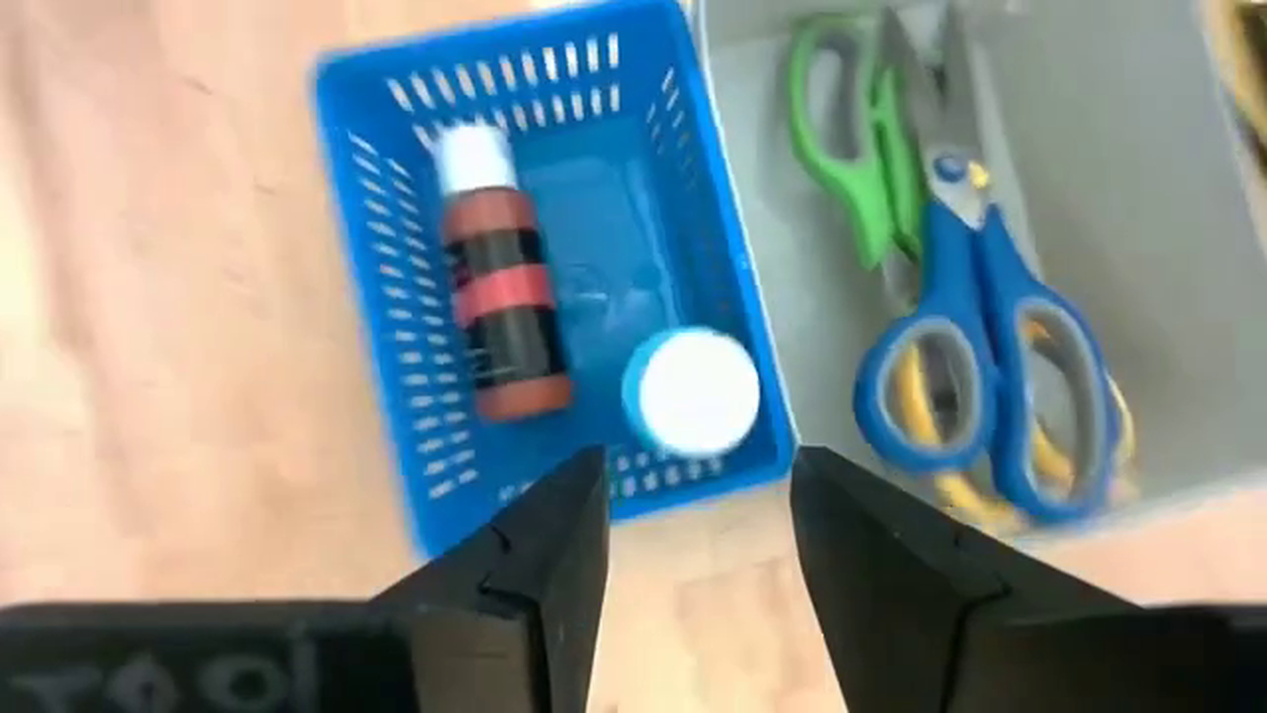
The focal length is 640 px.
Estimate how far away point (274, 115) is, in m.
0.240
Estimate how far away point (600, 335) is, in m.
0.241
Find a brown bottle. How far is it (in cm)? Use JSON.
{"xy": [497, 280], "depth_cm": 20.7}
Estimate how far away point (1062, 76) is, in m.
0.221
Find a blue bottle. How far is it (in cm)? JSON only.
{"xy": [691, 389], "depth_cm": 14.2}
